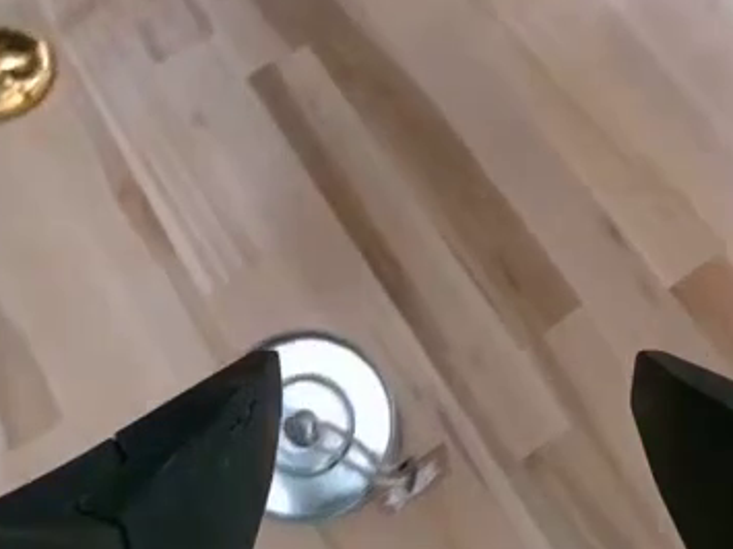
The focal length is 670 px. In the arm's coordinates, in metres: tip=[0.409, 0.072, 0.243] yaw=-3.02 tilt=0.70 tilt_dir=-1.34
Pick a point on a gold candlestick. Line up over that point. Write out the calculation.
Gold candlestick: pixel (3, 65)
Spot straight below the gripper: (472, 459)
Gap right in the image ≈ -0.285 m
Gap up in the image ≈ 0.232 m
Image right, in the arm's axes = (cos(yaw), sin(yaw)) = (cos(-3.02), sin(-3.02)) = (-0.993, -0.121)
Image up, in the arm's axes = (-sin(yaw), cos(yaw)) = (0.121, -0.993)
Move = gap right · image right + gap up · image up = -0.285 · (-0.993, -0.121) + 0.232 · (0.121, -0.993) = (0.311, -0.196) m
Goal = tip + move = (0.409, 0.072) + (0.311, -0.196) = (0.720, -0.124) m
Distance to move = √(0.311² + (-0.196)²) = 0.368 m
Lined up to begin with (within 0.02 m)? 0.368 ≥ 0.02, so no
